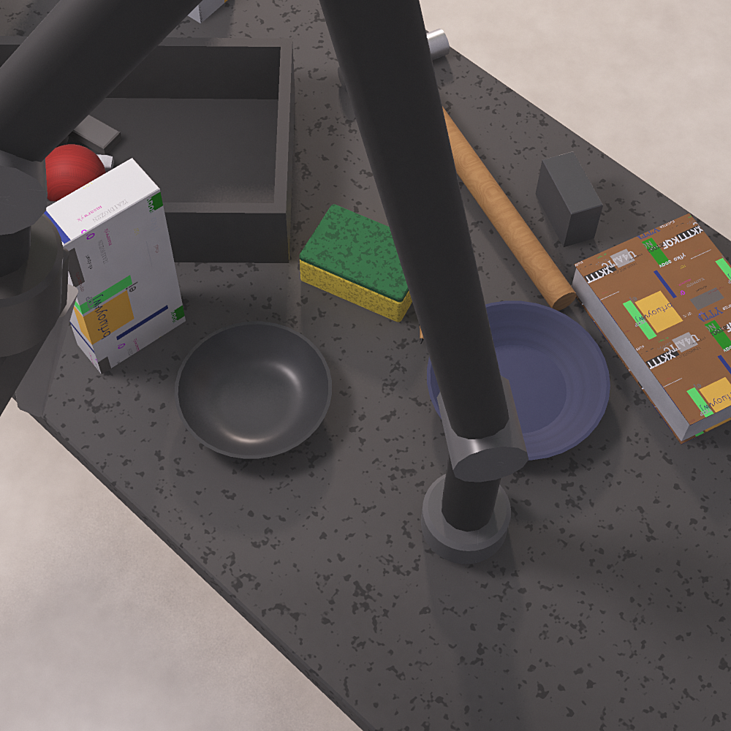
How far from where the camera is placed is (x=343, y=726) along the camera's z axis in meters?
1.662

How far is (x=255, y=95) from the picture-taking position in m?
1.296

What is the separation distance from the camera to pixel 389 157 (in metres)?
0.631

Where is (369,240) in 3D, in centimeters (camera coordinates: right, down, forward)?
(0.4, -10.9, 117.4)

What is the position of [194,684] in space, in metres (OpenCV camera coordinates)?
(-0.215, 0.400, 1.686)

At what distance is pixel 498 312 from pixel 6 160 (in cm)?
63.4

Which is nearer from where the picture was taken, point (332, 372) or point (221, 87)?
point (332, 372)

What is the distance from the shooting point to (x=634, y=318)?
114.1 centimetres

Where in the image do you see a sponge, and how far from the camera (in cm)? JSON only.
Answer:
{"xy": [356, 263], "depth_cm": 116.2}

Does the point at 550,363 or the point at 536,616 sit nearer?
the point at 536,616

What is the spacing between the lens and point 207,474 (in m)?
1.103

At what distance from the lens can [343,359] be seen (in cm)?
115.9

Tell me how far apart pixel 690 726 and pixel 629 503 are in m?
0.184

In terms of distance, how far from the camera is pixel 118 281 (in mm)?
1064

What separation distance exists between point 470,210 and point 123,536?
77.9 centimetres

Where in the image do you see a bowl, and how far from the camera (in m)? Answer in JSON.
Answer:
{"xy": [253, 389], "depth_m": 1.138}

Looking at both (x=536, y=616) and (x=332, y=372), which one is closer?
(x=536, y=616)

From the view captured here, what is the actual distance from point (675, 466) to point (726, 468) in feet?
0.137

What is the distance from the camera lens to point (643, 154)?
211.9cm
